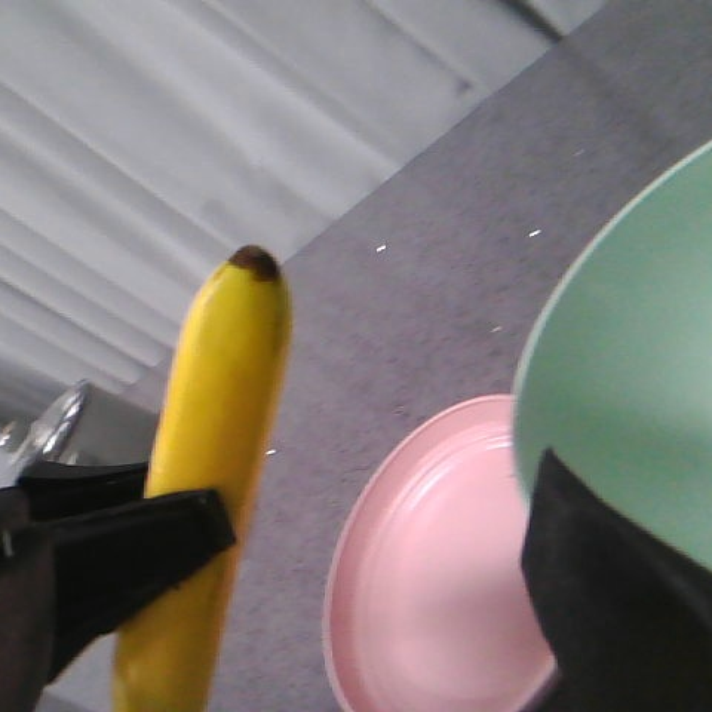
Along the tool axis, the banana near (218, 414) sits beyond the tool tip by 11.6 cm.
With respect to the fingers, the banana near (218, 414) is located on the left.
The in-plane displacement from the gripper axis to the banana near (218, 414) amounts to 2.0 cm left and 3.6 cm down.
